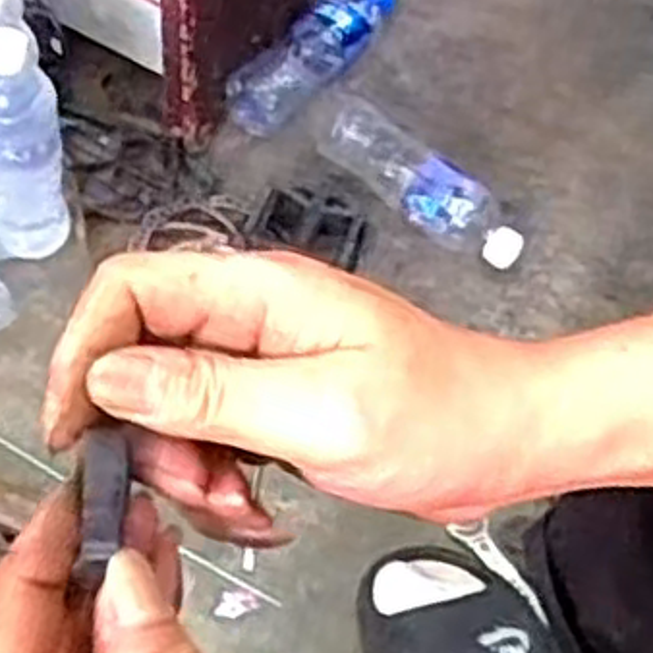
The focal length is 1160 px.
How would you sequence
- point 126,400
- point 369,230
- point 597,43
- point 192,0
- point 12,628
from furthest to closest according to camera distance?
point 597,43, point 369,230, point 192,0, point 126,400, point 12,628

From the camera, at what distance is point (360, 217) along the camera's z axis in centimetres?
101.9

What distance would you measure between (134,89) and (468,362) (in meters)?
0.843

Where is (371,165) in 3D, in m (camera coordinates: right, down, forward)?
(0.041, -0.146, 1.050)

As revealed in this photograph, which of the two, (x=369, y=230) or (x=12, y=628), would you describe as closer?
(x=12, y=628)

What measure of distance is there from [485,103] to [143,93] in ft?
1.103

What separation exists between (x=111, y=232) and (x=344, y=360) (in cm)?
72.1

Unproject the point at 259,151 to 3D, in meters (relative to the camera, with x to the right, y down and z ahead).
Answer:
(-0.063, -0.165, 1.089)

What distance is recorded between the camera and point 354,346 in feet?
1.006

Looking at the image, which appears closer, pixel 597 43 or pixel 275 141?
pixel 275 141

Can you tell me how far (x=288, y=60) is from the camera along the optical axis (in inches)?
43.59

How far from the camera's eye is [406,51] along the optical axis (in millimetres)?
1164

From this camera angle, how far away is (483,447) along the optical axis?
0.319 metres

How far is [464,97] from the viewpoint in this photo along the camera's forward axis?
1142 mm

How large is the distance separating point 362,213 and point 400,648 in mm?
401

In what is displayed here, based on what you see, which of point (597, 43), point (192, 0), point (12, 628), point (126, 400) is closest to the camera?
point (12, 628)

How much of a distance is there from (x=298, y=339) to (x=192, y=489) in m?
0.049

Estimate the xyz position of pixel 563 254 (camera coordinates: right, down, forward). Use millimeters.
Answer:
(206, -64, 1028)

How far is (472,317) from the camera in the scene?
38.95 inches

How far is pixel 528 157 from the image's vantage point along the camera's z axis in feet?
3.626

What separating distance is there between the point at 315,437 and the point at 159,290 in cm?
5.6

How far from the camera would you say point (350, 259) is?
102.6 cm

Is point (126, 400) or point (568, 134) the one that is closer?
point (126, 400)
